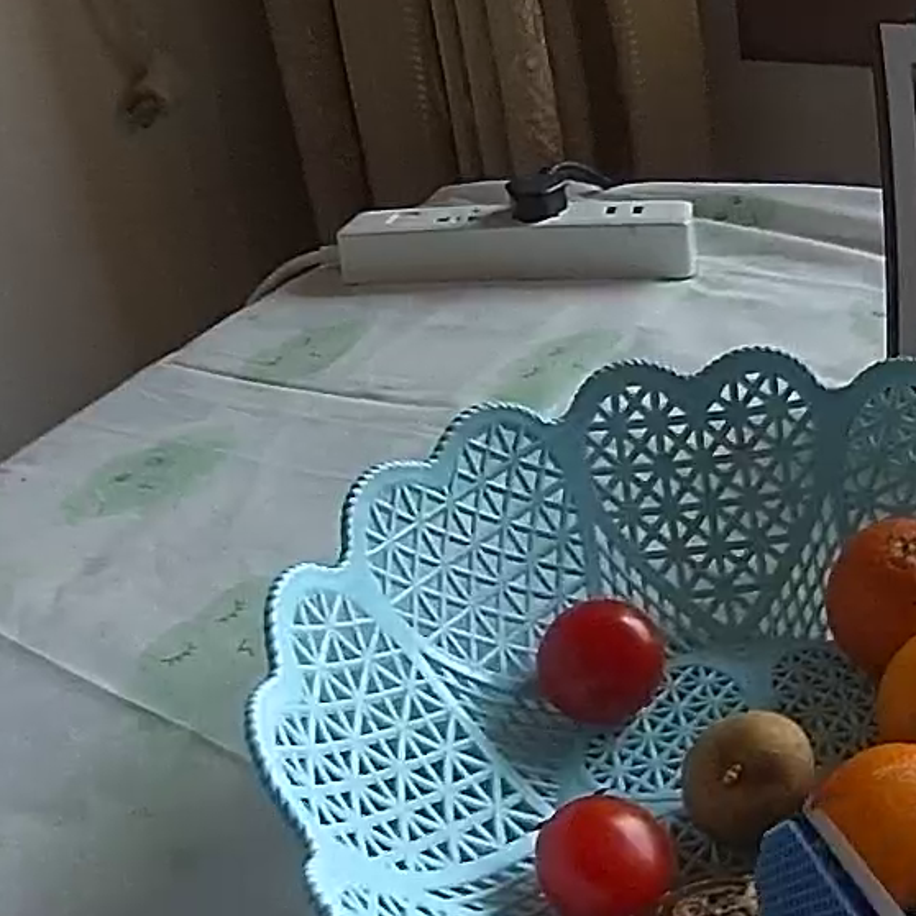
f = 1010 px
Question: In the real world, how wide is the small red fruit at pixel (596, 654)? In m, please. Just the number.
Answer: 0.029

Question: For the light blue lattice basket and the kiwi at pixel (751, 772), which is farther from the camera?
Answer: light blue lattice basket

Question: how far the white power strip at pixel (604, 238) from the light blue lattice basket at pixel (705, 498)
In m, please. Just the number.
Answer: 0.251

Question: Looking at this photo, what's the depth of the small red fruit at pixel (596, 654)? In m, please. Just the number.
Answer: 0.220

